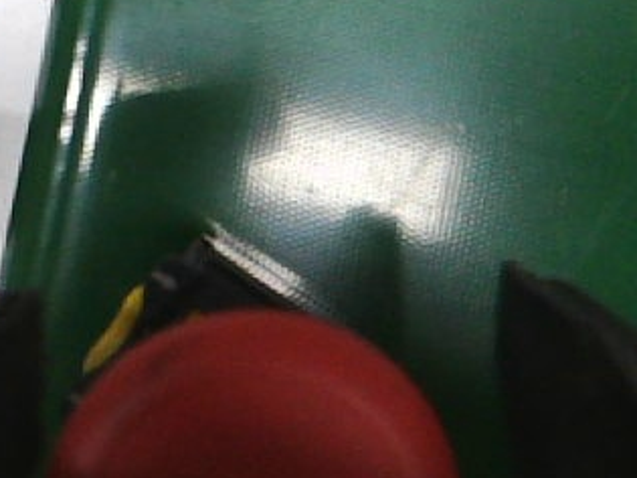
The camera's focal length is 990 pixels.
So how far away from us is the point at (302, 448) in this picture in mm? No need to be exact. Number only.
98
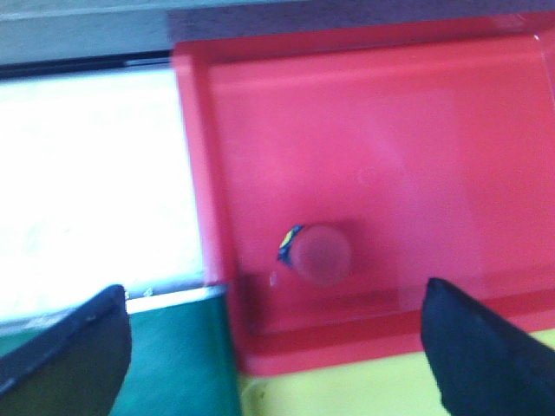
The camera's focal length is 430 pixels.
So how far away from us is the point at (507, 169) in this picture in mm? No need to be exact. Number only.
349
